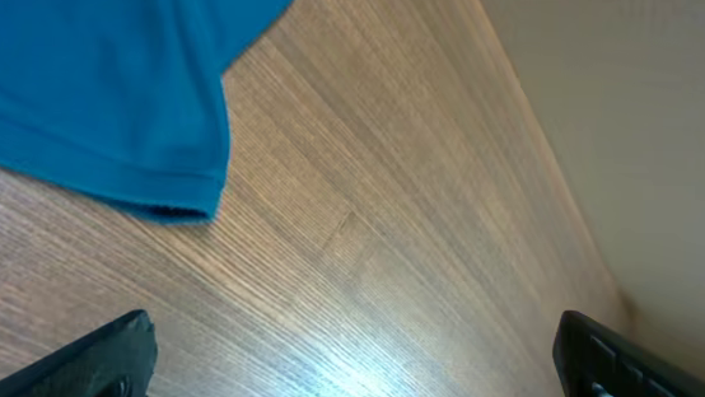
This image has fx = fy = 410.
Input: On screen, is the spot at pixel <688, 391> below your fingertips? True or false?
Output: true
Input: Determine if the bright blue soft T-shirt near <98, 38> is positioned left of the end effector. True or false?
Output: true
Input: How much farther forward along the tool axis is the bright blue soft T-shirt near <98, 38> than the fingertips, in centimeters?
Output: 12.6
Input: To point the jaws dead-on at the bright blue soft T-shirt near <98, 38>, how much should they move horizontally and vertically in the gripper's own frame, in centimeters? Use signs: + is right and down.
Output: [-11.8, -5.0]
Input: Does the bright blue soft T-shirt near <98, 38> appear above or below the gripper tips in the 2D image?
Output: above
